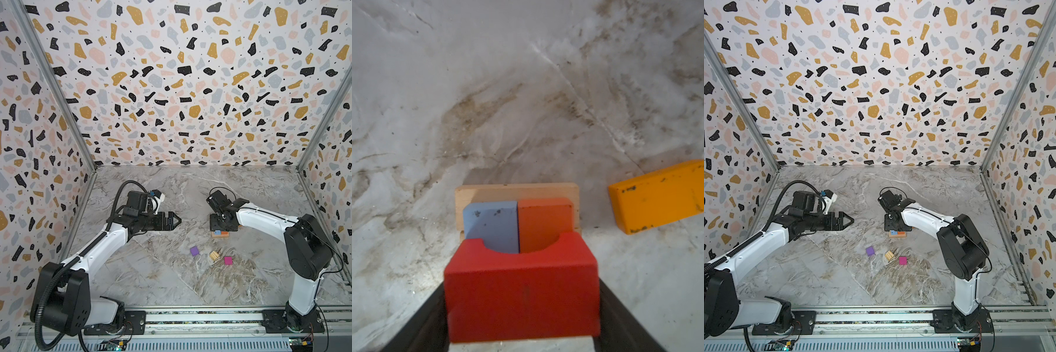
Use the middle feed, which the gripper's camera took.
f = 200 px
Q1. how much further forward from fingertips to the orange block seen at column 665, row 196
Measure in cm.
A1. 3.8 cm

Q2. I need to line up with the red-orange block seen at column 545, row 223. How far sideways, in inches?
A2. right 0.5 in

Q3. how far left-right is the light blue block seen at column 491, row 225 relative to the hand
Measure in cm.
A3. left 1.5 cm

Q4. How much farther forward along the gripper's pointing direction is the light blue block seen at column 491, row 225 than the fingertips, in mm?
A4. 20 mm

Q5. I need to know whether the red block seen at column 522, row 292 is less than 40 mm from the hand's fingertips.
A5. yes

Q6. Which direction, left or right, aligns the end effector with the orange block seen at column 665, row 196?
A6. right

